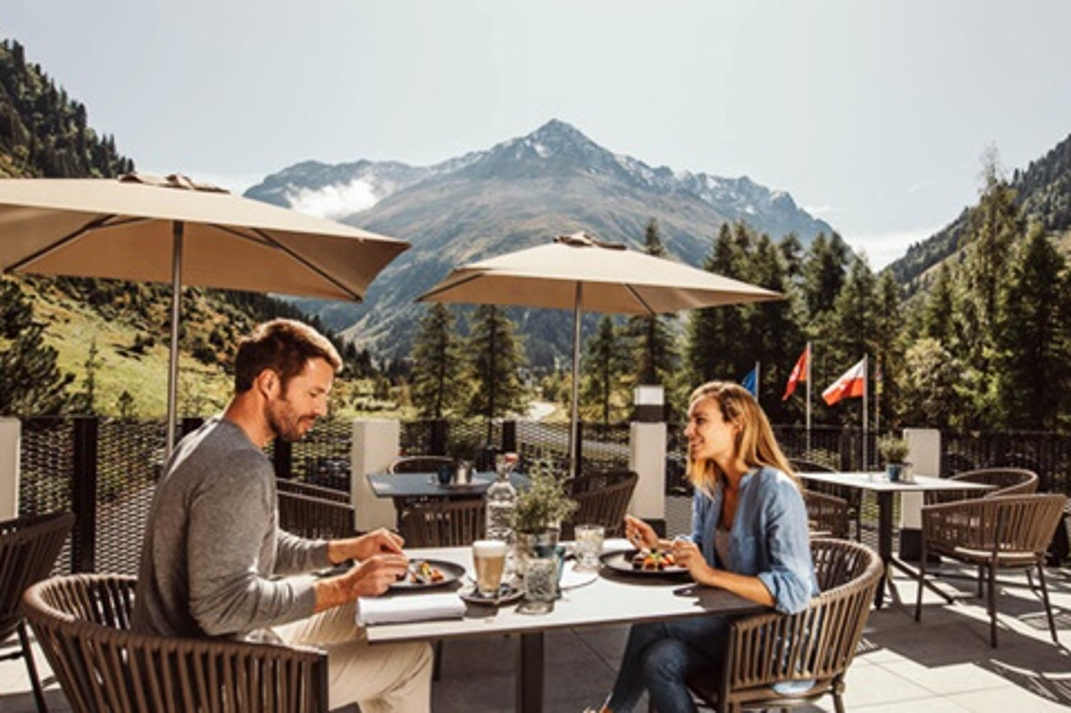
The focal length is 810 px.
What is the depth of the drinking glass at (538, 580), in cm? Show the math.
Endpoints: (542, 536), (537, 614)
Actual size ~ 22.1 cm
Apparent size = sqrt((542 - 537)**2 + (614 - 536)**2) = 78 px
Distance from the camera = focal length * actual size / apparent size = 810 * 22.1 / 78 = 229.5 cm
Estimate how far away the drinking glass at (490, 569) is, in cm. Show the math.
Endpoints: (490, 539), (490, 599)
Actual size ~ 17.2 cm
Apparent size = 599 - 539 = 60 px
Distance from the camera = focal length * actual size / apparent size = 810 * 17.2 / 60 = 232.2 cm
